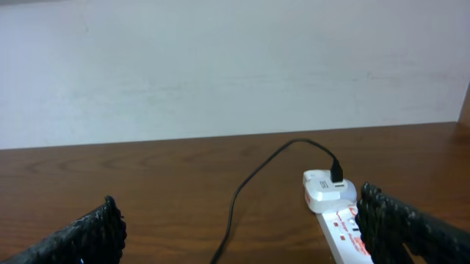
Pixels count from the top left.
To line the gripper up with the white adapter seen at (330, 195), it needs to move 14 centimeters right.
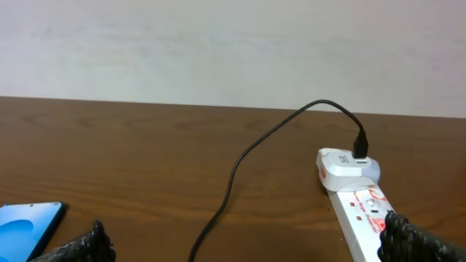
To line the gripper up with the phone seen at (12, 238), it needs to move 24 centimeters left.
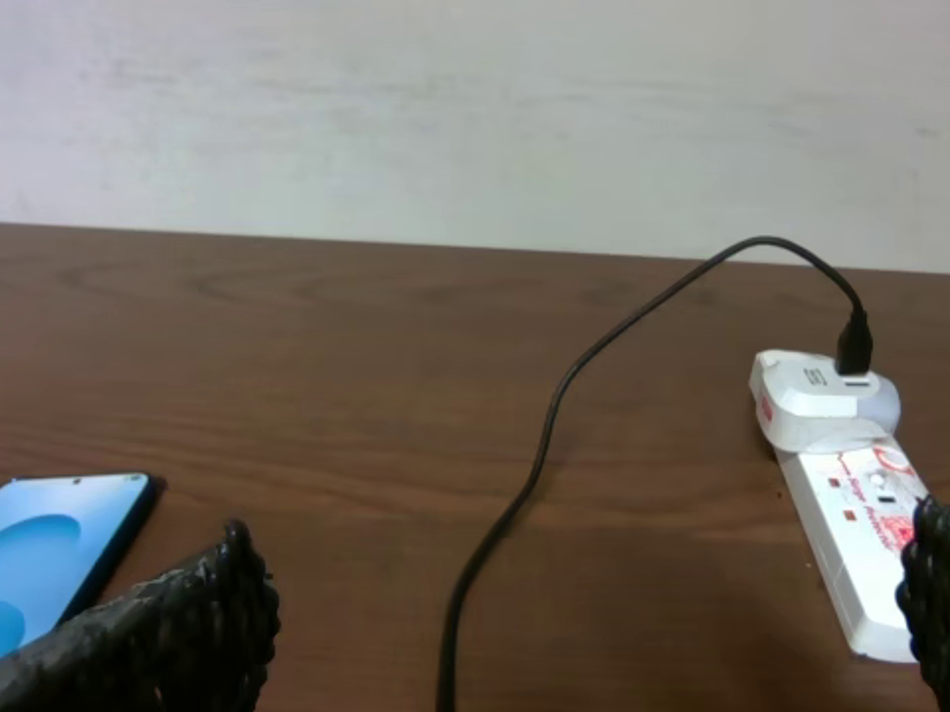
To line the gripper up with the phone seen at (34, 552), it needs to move 24 centimeters left.
